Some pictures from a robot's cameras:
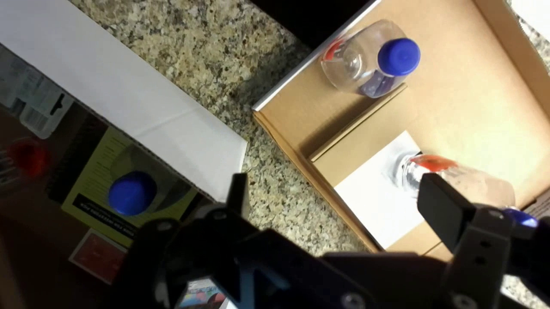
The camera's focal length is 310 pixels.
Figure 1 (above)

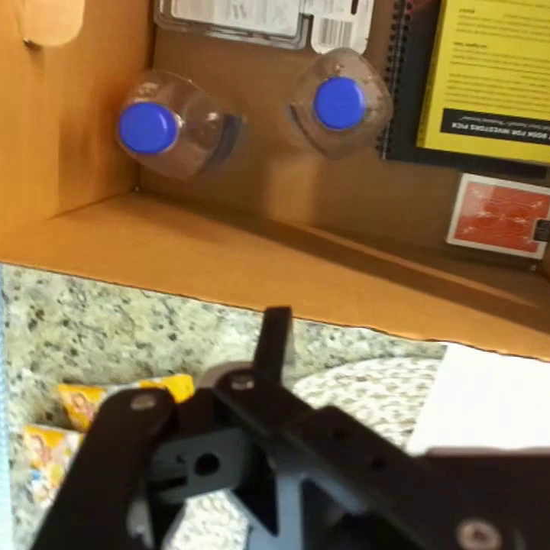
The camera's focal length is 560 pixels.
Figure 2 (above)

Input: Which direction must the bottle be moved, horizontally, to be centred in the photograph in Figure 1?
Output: left
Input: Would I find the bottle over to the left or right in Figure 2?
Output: left
